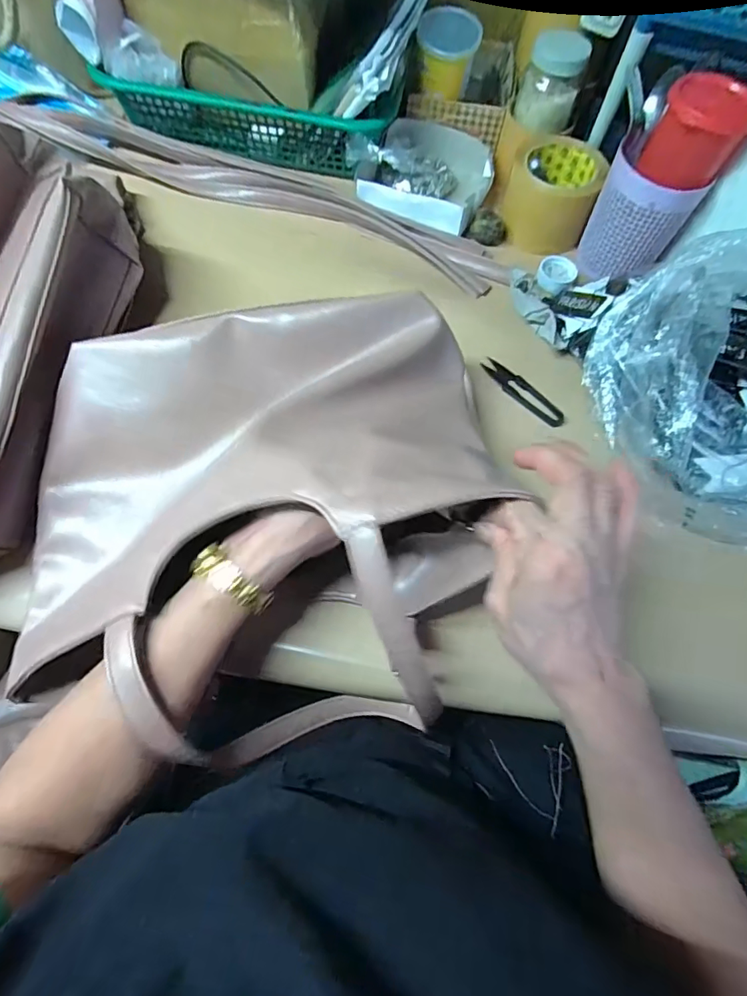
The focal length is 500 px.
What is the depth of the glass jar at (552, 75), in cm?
55.9
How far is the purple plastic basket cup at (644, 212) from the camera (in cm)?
52.6
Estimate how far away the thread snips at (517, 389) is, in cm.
50.2
